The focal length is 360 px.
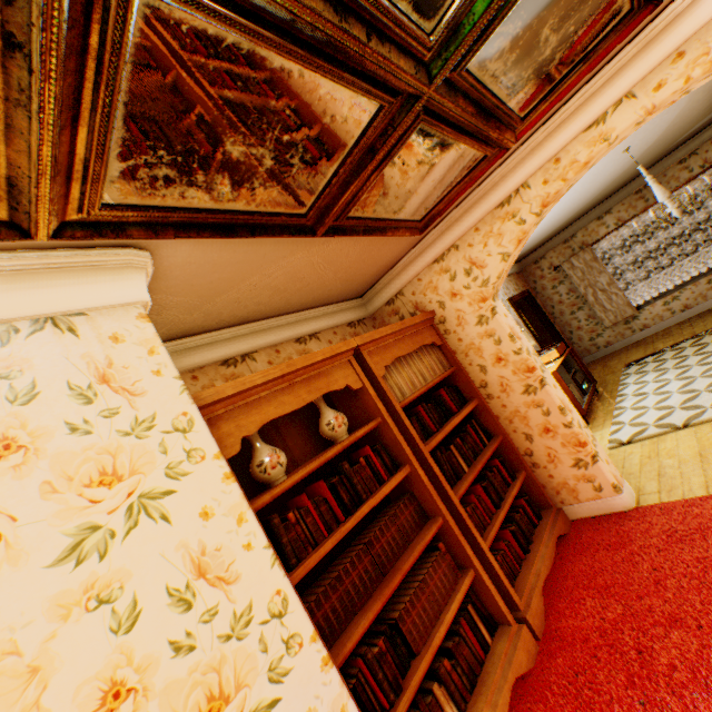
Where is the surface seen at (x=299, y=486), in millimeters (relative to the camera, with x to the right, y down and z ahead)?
(-384, 893, 2432)

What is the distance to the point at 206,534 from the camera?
4.40 feet

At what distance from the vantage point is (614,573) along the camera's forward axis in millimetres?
2666

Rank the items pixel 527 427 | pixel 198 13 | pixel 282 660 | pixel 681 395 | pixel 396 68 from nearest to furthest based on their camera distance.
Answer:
1. pixel 198 13
2. pixel 282 660
3. pixel 396 68
4. pixel 527 427
5. pixel 681 395

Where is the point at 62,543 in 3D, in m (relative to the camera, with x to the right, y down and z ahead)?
(-0.90, 0.58, 1.10)

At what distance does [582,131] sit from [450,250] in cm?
135

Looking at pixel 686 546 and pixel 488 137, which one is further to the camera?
pixel 686 546

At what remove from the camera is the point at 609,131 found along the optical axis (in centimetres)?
266

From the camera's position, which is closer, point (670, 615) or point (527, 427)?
point (670, 615)

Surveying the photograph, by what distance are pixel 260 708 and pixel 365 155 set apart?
237 centimetres

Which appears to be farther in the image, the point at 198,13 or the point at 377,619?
the point at 377,619

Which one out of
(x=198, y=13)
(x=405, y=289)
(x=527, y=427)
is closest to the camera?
(x=198, y=13)

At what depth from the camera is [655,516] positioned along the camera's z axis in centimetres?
296

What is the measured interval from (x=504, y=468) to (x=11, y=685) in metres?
3.48

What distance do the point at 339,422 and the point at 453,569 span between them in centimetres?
130

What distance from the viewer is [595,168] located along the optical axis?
199 inches

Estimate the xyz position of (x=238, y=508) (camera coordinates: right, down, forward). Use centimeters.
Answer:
(-48, 62, 145)

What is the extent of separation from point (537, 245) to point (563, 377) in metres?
4.13

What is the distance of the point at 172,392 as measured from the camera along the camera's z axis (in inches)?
59.7

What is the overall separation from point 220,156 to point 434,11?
0.99 meters

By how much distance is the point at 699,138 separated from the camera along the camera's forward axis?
704 centimetres

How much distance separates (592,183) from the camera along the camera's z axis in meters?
5.80

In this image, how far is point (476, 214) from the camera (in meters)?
3.33
